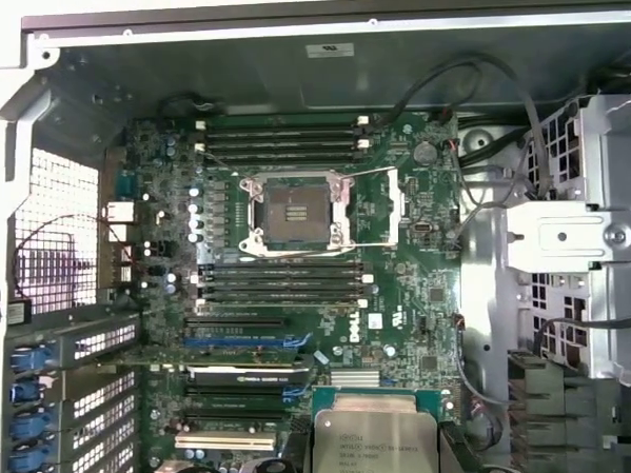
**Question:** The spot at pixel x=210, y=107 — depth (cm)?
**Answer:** about 35.7 cm

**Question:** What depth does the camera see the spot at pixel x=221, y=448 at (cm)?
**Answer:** about 35.9 cm

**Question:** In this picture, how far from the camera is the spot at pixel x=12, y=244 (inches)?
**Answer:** about 9.7 in

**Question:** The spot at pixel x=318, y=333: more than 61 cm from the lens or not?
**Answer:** no

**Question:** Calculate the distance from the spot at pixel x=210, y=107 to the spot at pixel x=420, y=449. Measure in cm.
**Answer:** about 31.0 cm

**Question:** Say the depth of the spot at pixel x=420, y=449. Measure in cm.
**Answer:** about 14.1 cm

